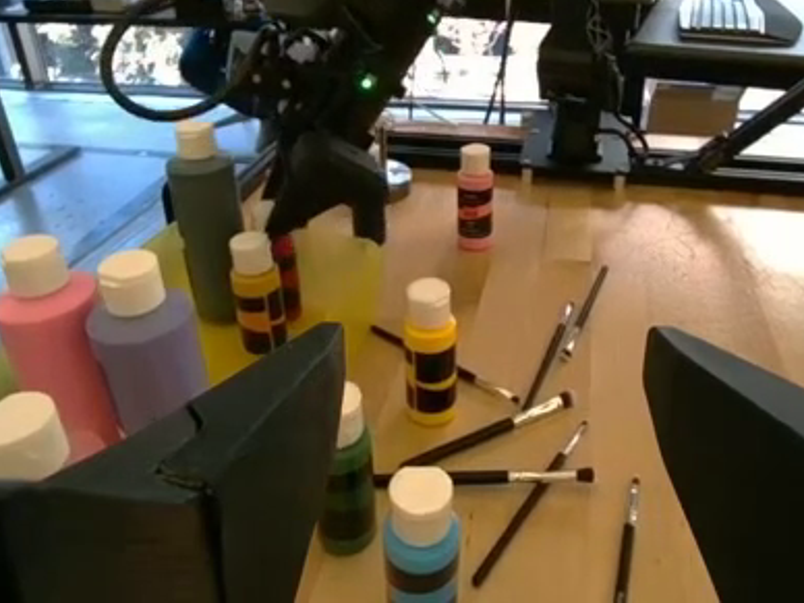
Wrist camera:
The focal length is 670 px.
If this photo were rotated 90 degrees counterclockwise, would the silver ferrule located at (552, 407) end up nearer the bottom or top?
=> Top
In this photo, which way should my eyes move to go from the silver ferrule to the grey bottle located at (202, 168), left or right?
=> Left
